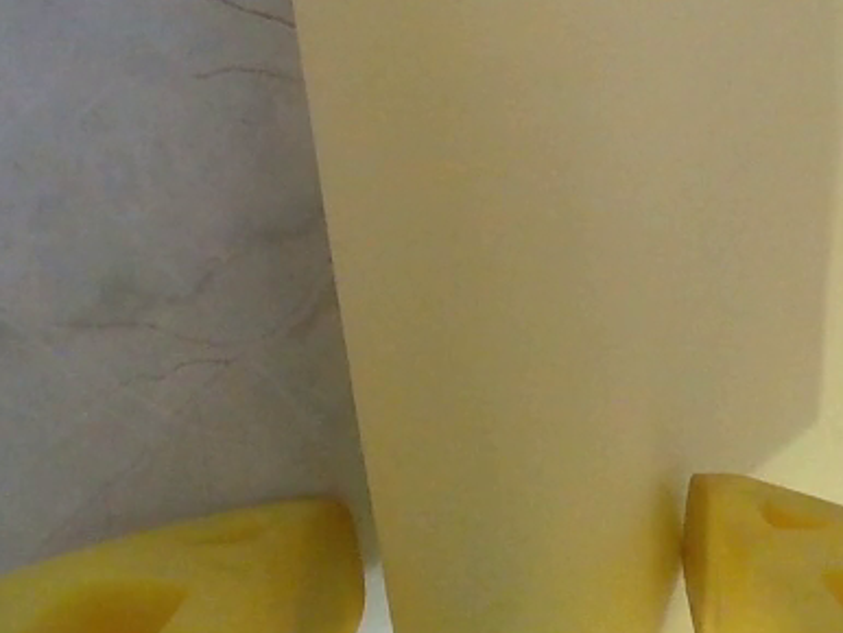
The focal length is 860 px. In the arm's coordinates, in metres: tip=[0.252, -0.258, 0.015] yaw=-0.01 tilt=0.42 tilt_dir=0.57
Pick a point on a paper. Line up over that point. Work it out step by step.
Paper: pixel (682, 108)
Where the gripper would land: (501, 521)
Offset right in the image ≈ 0.021 m
Offset up in the image ≈ 0.043 m
Image right, in the arm's axes = (cos(yaw), sin(yaw)) = (cos(-0.01), sin(-0.01)) = (1.000, -0.010)
Image up, in the arm's axes = (-sin(yaw), cos(yaw)) = (0.010, 1.000)
Move = offset right × image right + offset up × image up = 0.021 × (1.000, -0.010) + 0.043 × (0.010, 1.000) = (0.021, 0.043) m
Goal = tip + move = (0.252, -0.258) + (0.021, 0.043) = (0.273, -0.215) m
Distance to move = √(0.021² + 0.043²) = 0.048 m
Lined up before moving (within 0.02 m)? 0.048 ≥ 0.02, so no
